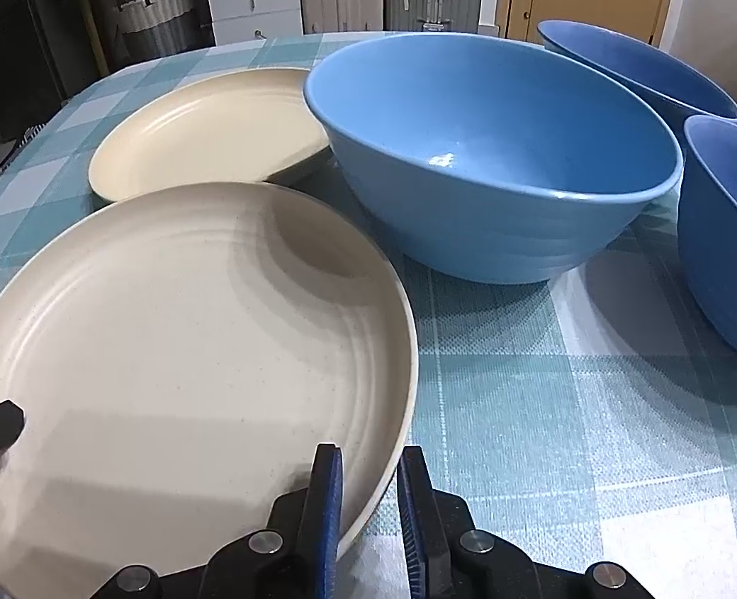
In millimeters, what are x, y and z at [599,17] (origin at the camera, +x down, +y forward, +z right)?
(-1653, 1817, 1293)

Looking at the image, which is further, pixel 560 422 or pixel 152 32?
pixel 152 32

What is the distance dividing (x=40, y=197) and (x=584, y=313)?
1.480 feet

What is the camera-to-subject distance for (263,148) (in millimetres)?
313

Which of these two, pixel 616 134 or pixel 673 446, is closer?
pixel 673 446

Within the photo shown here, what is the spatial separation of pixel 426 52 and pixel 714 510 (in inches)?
11.53

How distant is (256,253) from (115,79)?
0.491 m

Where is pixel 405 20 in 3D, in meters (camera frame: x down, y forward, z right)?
(-1.159, 1.514, 0.151)

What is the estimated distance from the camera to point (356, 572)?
0.136 metres

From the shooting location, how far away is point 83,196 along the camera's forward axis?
0.307 meters

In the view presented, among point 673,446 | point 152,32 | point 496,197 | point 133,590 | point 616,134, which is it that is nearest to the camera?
point 133,590

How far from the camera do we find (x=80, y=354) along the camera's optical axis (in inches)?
7.61

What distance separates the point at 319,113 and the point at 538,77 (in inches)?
6.41

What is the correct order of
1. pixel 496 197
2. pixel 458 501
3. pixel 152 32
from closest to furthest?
pixel 458 501
pixel 496 197
pixel 152 32

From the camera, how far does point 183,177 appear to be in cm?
29.5

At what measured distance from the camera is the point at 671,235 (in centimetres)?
25.3

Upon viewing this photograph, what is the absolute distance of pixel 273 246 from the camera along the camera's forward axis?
223mm

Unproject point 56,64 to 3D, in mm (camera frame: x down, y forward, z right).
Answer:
(-1173, 1424, -1452)

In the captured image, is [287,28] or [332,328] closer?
[332,328]

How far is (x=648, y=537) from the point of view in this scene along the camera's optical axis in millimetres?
135

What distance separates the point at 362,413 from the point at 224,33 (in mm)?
1937

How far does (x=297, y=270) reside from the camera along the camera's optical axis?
0.697ft

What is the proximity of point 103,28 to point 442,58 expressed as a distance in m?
2.147
